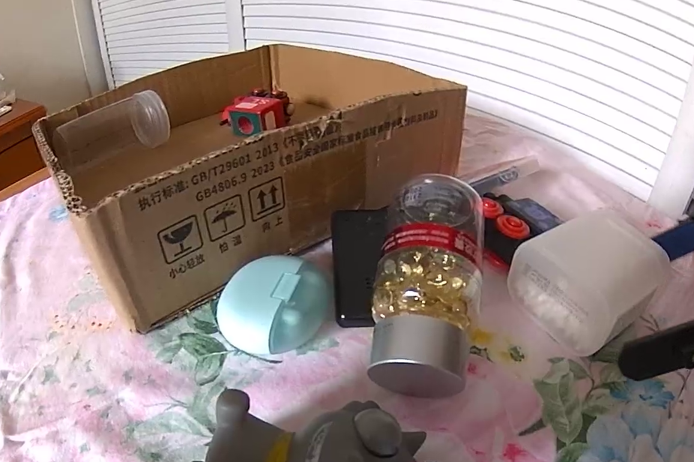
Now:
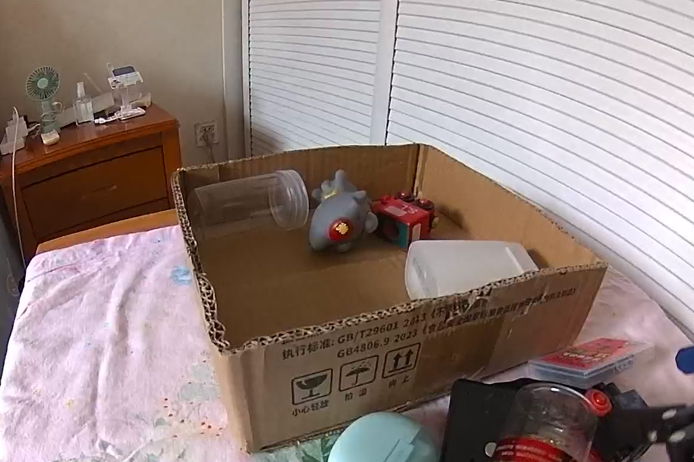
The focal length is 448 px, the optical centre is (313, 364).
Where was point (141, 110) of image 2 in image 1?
[7, 107]
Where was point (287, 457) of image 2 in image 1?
[179, 328]
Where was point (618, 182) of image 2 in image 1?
[480, 48]
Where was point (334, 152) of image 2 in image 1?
[184, 69]
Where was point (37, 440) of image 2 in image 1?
out of view
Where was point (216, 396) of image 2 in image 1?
[102, 297]
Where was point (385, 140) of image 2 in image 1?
hidden
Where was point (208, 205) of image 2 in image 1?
[70, 137]
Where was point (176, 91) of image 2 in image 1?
[38, 82]
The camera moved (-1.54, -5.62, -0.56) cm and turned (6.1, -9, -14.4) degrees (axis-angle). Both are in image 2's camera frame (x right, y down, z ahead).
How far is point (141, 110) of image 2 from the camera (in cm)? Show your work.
Match in image 1: (7, 107)
Lens distortion: too large to triangulate
Depth ≈ 102.3 cm
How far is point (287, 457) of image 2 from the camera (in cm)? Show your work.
Match in image 1: (179, 328)
Lens distortion: small
Corrected for the turn = (179, 328) rotated by (-6.1, 9, 14.4) degrees = (259, 353)
Shift in y = 353 − 457 = -104 px
Pixels from centre = 353 − 364 = -11 px
Depth = (focal length × move down − pixels from centre × move ahead) ÷ shift = (448 × (-5.62) − (-11) × (-0.56)) ÷ (-104) = (-2517.76 − 6.16) ÷ (-104) = -2523.92 ÷ (-104) = 24.3 cm
